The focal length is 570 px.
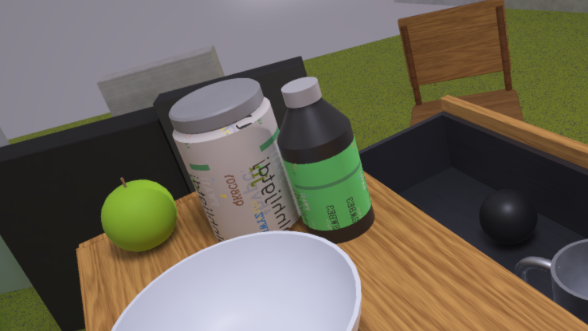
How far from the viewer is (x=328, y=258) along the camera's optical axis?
15.47 inches

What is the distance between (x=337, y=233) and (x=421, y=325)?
0.404 feet

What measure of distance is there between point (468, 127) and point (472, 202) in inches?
3.52

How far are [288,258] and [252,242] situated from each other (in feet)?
0.098

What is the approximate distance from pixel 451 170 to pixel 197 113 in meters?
0.397

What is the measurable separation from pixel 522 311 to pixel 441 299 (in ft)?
0.175

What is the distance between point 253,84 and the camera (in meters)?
0.493

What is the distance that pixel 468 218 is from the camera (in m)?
0.640

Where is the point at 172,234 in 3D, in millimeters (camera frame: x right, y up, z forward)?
(-123, -70, 579)

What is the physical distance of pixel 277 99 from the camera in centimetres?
199.6

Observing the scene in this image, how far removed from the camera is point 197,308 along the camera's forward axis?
42.2 cm

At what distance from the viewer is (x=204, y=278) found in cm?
42.8

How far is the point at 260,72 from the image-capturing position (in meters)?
1.976

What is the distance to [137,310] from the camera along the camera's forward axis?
396 millimetres

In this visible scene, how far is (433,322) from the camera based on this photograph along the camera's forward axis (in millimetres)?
377

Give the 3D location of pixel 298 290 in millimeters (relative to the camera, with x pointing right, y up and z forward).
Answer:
(3, -91, 414)

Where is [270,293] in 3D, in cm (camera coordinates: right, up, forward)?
(-1.7, -9.5, 42.4)
